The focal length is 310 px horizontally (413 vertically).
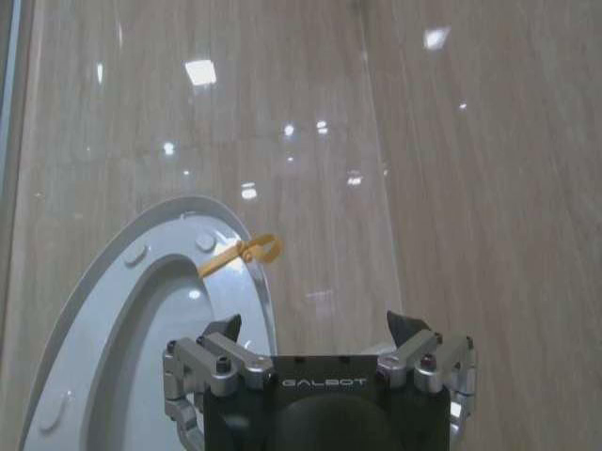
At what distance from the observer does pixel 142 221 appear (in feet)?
1.962

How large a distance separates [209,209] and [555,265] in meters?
0.524

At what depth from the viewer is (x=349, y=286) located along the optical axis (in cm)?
76.2

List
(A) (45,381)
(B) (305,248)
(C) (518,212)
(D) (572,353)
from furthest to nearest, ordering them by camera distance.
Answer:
(B) (305,248) > (A) (45,381) > (C) (518,212) > (D) (572,353)

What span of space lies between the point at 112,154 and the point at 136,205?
0.147 m

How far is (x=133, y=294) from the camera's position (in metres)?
0.521

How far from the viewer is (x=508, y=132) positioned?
318mm

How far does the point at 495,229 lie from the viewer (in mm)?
348

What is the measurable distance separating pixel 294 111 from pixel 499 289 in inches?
25.87

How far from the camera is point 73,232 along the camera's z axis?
32.39 inches

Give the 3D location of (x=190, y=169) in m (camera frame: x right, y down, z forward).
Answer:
(-0.313, -0.127, 0.848)

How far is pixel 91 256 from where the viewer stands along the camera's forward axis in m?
0.804

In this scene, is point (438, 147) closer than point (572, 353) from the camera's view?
No

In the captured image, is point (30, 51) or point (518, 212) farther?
point (30, 51)

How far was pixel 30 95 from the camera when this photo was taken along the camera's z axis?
91.6 cm

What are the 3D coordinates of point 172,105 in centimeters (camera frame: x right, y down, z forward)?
(-38.1, -27.3, 89.0)

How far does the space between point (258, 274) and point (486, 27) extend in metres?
0.391

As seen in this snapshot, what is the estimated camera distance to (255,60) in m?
0.906

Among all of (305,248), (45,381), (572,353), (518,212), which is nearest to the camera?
(572,353)

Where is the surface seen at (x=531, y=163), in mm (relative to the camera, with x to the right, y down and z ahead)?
(217, -47, 287)

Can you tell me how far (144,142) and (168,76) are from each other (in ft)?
0.554

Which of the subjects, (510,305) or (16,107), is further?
(16,107)

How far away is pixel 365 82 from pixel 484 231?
1.978ft
